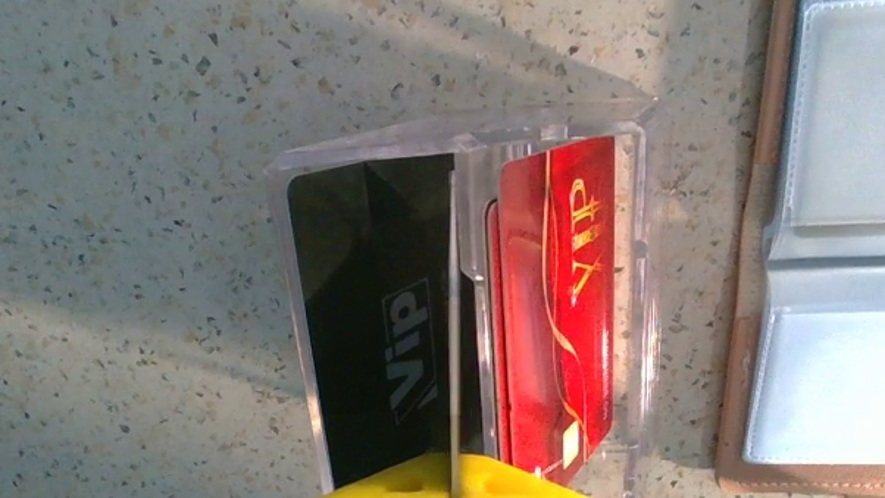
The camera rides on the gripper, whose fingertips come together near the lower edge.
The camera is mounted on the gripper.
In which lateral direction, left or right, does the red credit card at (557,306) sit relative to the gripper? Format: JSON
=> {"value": "right"}
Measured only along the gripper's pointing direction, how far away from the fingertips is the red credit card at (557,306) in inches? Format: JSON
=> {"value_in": 1.7}
